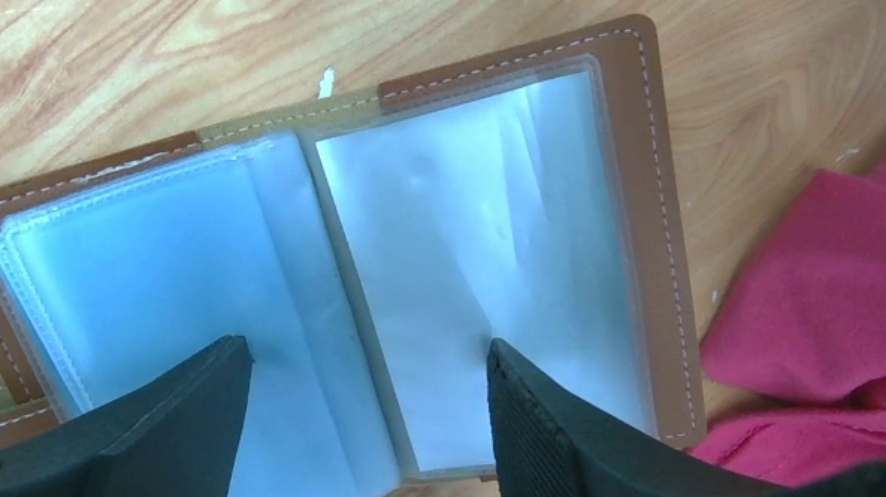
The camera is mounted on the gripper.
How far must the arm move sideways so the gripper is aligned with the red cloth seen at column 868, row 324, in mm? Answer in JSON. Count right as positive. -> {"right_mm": 123}
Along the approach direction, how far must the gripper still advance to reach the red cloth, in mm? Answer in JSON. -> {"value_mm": 8}
